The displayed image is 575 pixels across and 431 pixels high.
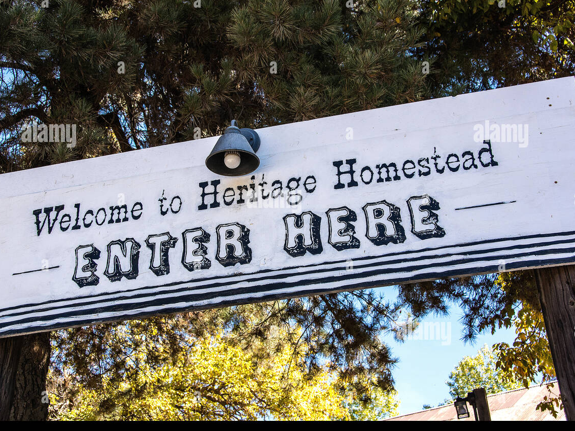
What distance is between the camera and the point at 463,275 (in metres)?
2.85

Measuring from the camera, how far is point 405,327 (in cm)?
595

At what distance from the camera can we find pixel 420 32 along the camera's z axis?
482cm

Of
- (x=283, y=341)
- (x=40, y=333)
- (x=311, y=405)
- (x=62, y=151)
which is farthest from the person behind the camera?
(x=311, y=405)

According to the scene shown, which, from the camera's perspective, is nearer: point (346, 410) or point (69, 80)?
point (69, 80)

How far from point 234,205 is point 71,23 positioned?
8.83 feet

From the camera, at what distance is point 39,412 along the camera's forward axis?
467cm

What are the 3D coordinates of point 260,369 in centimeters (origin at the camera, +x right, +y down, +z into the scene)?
(-54, 304, 1044)

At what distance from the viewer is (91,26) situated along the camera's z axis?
5278 millimetres

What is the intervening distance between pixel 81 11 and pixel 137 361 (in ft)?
13.9

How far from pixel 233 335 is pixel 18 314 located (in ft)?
14.8

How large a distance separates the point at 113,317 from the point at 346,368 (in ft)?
12.0

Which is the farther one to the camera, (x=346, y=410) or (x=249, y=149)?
(x=346, y=410)

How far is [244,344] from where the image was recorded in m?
6.94

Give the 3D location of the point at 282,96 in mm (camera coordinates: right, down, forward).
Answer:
(-46, -1052, 4716)

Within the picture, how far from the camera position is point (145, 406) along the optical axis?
9.39 metres

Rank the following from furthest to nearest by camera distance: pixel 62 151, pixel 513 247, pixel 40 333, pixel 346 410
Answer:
pixel 346 410 > pixel 40 333 > pixel 62 151 > pixel 513 247

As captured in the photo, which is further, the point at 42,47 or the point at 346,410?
the point at 346,410

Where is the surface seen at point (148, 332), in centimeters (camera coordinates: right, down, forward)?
(-179, 152, 681)

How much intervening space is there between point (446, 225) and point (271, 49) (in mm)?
2538

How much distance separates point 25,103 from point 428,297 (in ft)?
14.5

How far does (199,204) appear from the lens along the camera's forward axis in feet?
10.9

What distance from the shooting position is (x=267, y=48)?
15.3 ft
